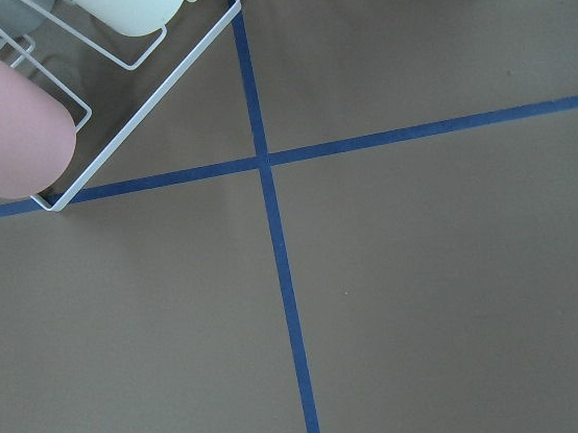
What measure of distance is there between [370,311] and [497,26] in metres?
0.25

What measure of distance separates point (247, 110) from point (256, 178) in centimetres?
5.6

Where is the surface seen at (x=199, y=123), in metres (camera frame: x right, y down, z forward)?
(-0.072, -0.075, 0.392)

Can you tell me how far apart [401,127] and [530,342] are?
19.5cm

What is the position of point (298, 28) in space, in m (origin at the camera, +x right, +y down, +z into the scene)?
(0.008, -0.152, 0.392)

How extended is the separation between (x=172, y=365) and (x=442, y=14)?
13.94 inches

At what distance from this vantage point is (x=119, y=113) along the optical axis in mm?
393

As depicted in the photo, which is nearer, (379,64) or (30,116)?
(30,116)

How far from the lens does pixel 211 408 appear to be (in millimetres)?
383

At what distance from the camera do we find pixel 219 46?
39.3 centimetres

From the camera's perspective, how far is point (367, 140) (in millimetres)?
387

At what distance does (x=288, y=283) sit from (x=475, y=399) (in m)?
0.17

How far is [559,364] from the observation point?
376 millimetres

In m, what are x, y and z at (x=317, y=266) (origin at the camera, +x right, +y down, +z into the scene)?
(0.023, 0.040, 0.384)

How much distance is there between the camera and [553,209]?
0.38 meters

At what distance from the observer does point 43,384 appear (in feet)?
1.27

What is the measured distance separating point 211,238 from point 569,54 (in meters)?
0.32

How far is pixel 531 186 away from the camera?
38.1cm

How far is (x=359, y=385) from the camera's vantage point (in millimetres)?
380

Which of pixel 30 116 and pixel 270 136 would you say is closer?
pixel 30 116
